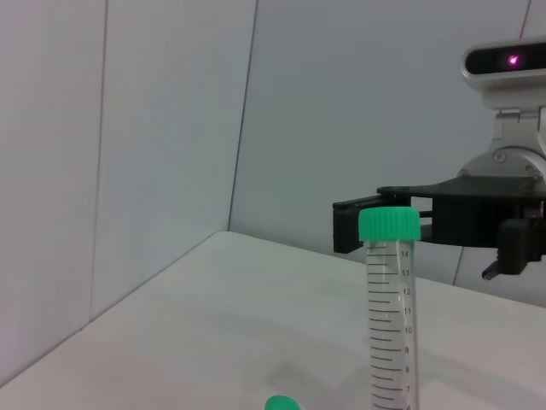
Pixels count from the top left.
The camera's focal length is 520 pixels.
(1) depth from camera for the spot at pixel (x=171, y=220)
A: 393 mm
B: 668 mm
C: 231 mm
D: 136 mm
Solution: B
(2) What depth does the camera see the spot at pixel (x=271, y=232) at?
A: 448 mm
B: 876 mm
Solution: B
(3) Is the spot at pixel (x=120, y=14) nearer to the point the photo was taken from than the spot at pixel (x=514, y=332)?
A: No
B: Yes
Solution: B
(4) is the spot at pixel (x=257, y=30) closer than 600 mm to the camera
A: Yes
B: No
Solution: B
